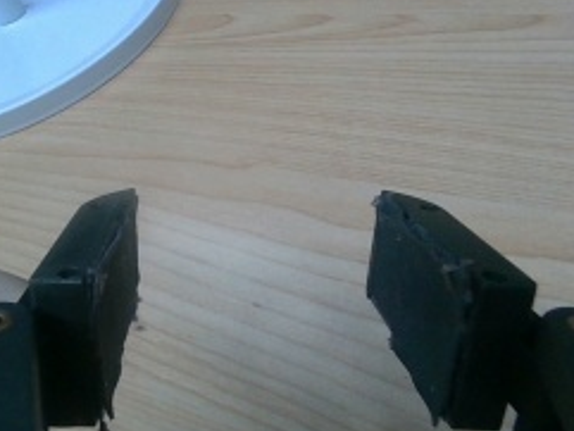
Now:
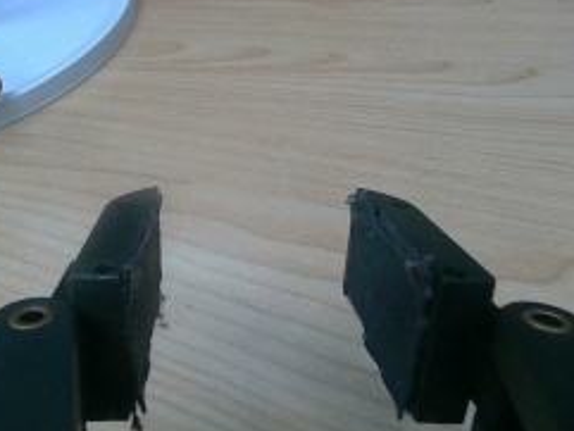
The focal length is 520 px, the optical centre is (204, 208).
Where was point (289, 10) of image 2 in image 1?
out of view
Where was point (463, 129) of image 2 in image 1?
[564, 92]
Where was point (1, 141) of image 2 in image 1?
[49, 132]
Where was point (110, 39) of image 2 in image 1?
[156, 17]
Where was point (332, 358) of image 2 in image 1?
hidden
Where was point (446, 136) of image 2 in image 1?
[543, 101]
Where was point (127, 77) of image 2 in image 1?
[176, 56]
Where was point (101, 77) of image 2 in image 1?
[148, 58]
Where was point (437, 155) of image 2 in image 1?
[533, 124]
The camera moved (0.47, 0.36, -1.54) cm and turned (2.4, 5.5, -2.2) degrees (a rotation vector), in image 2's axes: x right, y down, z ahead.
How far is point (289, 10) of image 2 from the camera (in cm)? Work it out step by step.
Same point in image 1: out of view, so can't triangulate
Depth by eye ≈ 28.5 cm
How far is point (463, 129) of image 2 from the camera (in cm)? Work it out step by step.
Same point in image 1: (564, 92)
Lens distortion: small
With the camera's turn undone = (564, 92) rotated by (-2.4, -5.5, 2.2) degrees = (496, 133)
Parallax in x = 496 - 463 = 33 px
Pixels from centre = 496 - 204 = 292 px
Depth = (focal length · move right - pixels from centre · move ahead) / parallax = (520 · 0.47 - 292 · (-1.54)) / 33 = (244.4 - (-449.68)) / 33 = 694.08 / 33 = 21.0 cm
